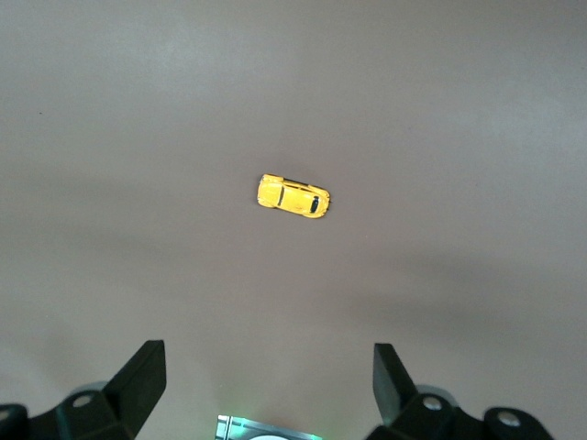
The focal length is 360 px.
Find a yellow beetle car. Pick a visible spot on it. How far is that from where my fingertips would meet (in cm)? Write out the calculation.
Where the fingertips would meet: pixel (272, 350), depth ≈ 16.4 cm
Yellow beetle car: pixel (292, 196), depth ≈ 51.6 cm
Forward = object depth - fingertip depth = 51.6 - 16.4 = 35.2 cm
Right of the fingertips ≈ 0.5 cm
Down from the fingertips ≈ -9.6 cm
Straight-line distance = √(forward² + right² + down²) = √(35.2² + 0.5² + (-9.6)²) = 36.5 cm
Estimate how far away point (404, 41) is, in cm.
48.6
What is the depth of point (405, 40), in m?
0.486
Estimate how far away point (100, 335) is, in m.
0.632
